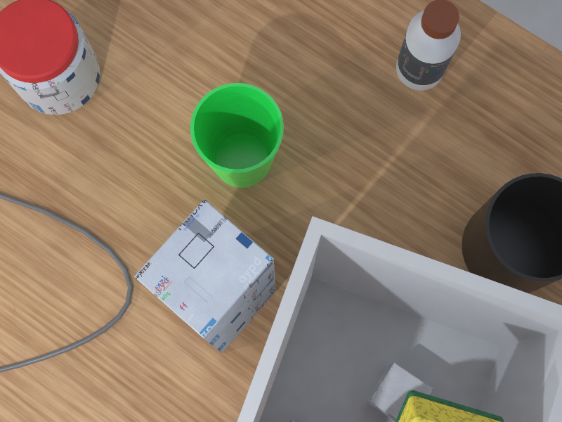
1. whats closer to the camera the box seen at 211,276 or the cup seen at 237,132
box
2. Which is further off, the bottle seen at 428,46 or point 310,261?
bottle seen at 428,46
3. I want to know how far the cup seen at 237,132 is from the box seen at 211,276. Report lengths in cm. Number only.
25.0
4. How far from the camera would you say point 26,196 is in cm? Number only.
85.3
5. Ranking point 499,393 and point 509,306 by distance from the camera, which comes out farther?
point 499,393
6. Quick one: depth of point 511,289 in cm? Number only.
61.4
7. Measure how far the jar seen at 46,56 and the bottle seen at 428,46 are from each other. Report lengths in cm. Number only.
32.6
